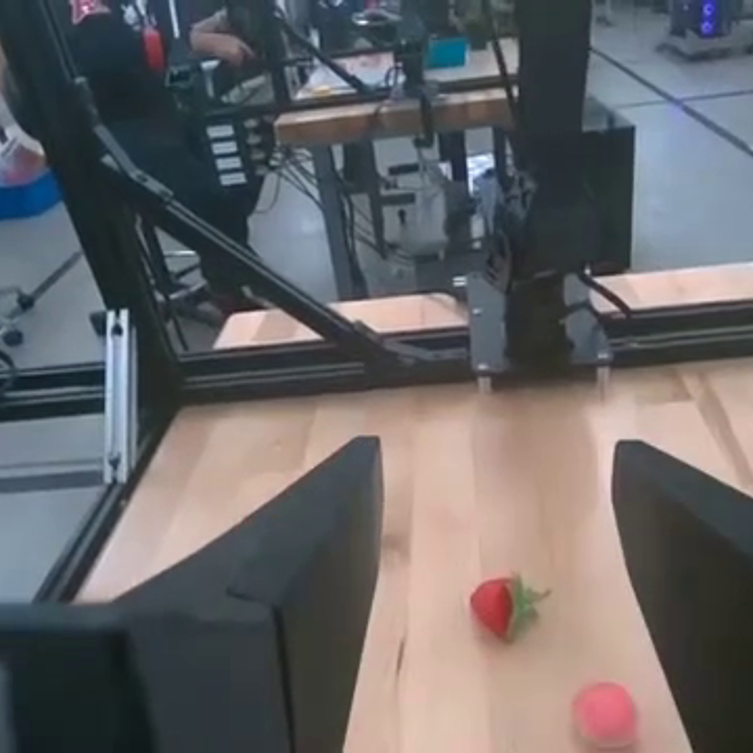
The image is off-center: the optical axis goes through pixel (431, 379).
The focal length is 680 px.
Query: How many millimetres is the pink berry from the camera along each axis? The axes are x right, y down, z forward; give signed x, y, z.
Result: (85, 163, 334)
